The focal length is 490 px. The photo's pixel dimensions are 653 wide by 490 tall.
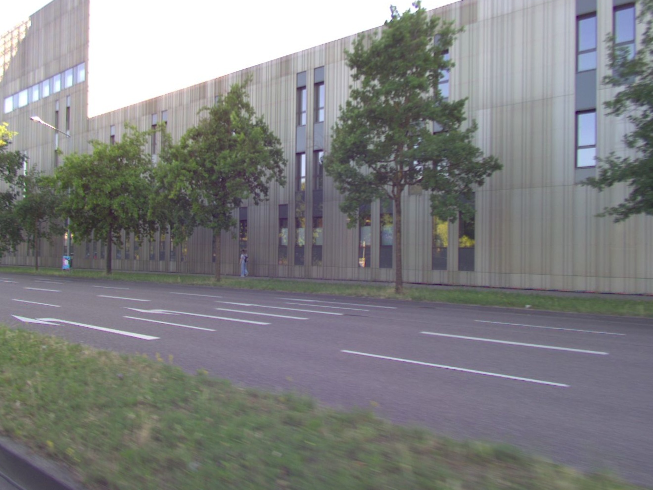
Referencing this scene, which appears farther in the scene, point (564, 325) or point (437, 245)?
point (437, 245)

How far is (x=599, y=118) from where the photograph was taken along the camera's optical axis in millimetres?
23603

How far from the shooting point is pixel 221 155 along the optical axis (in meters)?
22.9

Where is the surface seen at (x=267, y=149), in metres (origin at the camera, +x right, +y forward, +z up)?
(-2.77, 22.95, 4.34)

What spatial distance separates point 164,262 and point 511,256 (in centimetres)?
2499

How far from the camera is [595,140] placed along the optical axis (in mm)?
23680

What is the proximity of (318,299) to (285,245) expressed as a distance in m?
12.8

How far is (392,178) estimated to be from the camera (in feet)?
61.0

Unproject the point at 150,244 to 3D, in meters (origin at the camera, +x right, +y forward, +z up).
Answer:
(-14.06, 38.12, 0.05)

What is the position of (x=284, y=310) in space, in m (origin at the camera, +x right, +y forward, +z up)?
(-1.15, 13.22, -1.71)

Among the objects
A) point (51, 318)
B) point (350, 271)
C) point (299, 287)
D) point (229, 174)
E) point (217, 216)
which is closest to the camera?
point (51, 318)

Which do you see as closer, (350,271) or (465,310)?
(465,310)

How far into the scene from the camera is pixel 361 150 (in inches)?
714

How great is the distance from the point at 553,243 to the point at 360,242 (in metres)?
9.46

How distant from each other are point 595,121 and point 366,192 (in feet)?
40.5

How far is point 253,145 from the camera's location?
897 inches

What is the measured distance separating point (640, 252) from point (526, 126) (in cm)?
673

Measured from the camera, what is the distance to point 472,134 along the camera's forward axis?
17375 mm

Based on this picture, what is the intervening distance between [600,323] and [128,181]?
78.4 ft

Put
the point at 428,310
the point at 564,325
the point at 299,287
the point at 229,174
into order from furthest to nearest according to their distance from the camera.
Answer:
1. the point at 229,174
2. the point at 299,287
3. the point at 428,310
4. the point at 564,325

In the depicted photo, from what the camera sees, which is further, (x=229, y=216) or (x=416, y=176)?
(x=229, y=216)

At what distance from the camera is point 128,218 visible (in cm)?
2771

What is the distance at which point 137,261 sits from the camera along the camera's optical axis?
128 ft
